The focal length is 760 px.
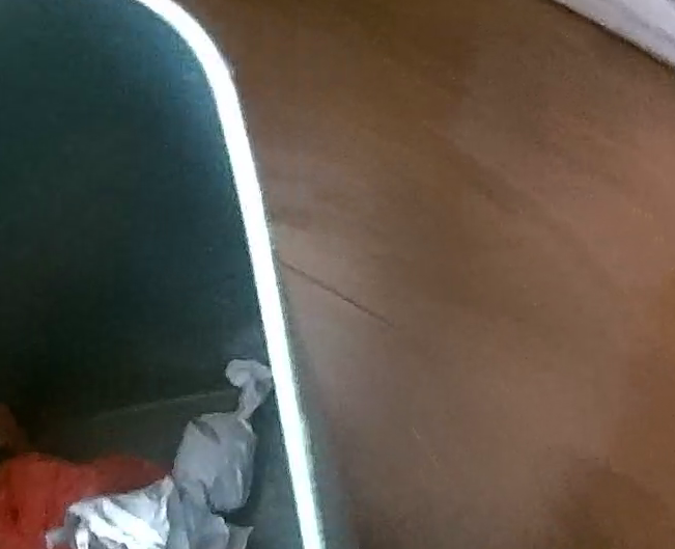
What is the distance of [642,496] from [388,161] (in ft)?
0.80

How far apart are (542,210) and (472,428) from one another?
137 millimetres

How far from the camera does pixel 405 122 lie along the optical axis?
0.47 m

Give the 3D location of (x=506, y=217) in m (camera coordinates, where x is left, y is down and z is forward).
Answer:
(-0.099, -0.035, 0.447)

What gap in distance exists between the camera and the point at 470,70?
1.571 feet

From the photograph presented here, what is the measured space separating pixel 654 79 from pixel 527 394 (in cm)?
23.1

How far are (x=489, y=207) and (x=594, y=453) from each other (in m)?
0.15

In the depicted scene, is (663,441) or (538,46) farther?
(538,46)

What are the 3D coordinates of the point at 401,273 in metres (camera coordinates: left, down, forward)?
(-0.037, -0.001, 0.440)

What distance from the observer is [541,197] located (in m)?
0.45

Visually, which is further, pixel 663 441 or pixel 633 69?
pixel 633 69

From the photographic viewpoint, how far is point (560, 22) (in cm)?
48.7

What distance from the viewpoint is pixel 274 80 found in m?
0.48

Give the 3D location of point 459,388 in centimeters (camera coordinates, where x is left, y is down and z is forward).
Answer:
(-6.8, 6.2, 41.9)

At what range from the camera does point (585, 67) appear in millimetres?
476

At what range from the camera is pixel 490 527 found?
0.40 m

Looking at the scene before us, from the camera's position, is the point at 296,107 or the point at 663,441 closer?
the point at 663,441

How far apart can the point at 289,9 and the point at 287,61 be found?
0.142 ft

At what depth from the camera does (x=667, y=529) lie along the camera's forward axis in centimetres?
38.8

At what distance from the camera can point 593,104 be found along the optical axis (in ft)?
1.53

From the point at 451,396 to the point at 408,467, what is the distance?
0.05m
